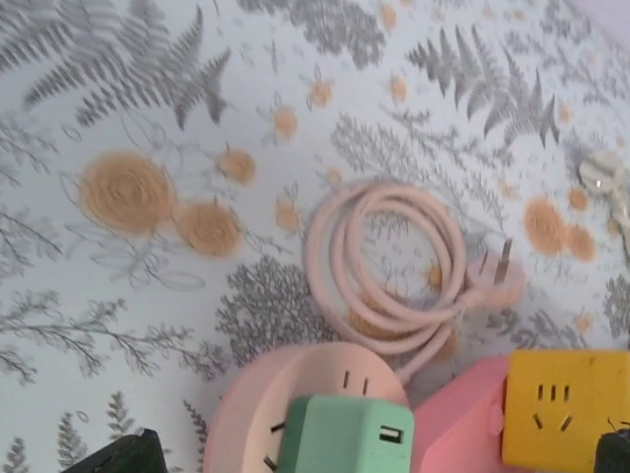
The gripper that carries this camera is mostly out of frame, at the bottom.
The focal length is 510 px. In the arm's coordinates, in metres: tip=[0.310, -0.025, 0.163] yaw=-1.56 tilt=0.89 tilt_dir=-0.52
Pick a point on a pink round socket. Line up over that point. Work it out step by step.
Pink round socket: at (334, 368)
Spot straight below the gripper: (216, 446)
Offset right in the picture ~ 0.047 m
Offset up in the picture ~ 0.031 m
Picture right, in the arm's axes = (cos(yaw), sin(yaw)) = (cos(-1.56), sin(-1.56)) = (0.011, -1.000)
Picture up, in the arm's axes = (-sin(yaw), cos(yaw)) = (1.000, 0.011)
Move = offset right * picture right + offset up * picture up = 0.047 * (0.011, -1.000) + 0.031 * (1.000, 0.011) = (0.032, -0.047) m
New position = tip + move = (0.310, -0.025) + (0.032, -0.047) = (0.342, -0.072) m
Length of the move = sqrt(0.032**2 + (-0.047)**2) = 0.057 m
Lined up already (within 0.02 m)? 0.057 >= 0.02, so no
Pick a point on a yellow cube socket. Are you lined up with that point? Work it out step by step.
Yellow cube socket: at (577, 389)
Spot straight below the gripper: (216, 446)
Offset right in the picture ~ 0.158 m
Offset up in the picture ~ 0.022 m
Picture right, in the arm's axes = (cos(yaw), sin(yaw)) = (cos(-1.56), sin(-1.56)) = (0.011, -1.000)
Picture up, in the arm's axes = (-sin(yaw), cos(yaw)) = (1.000, 0.011)
Move = offset right * picture right + offset up * picture up = 0.158 * (0.011, -1.000) + 0.022 * (1.000, 0.011) = (0.024, -0.158) m
New position = tip + move = (0.310, -0.025) + (0.024, -0.158) = (0.334, -0.183) m
Length of the move = sqrt(0.024**2 + (-0.158)**2) = 0.160 m
Lined up (within 0.02 m)? 0.160 >= 0.02, so no
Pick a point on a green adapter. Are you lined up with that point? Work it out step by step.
Green adapter: at (343, 461)
Spot straight below the gripper: (216, 446)
Offset right in the picture ~ 0.030 m
Offset up in the picture ~ -0.004 m
Picture right, in the arm's axes = (cos(yaw), sin(yaw)) = (cos(-1.56), sin(-1.56)) = (0.011, -1.000)
Picture up, in the arm's axes = (-sin(yaw), cos(yaw)) = (1.000, 0.011)
Move = offset right * picture right + offset up * picture up = 0.030 * (0.011, -1.000) + (-0.004) * (1.000, 0.011) = (-0.004, -0.030) m
New position = tip + move = (0.310, -0.025) + (-0.004, -0.030) = (0.306, -0.055) m
Length of the move = sqrt((-0.004)**2 + (-0.030)**2) = 0.030 m
Lined up (within 0.02 m)? 0.030 >= 0.02, so no
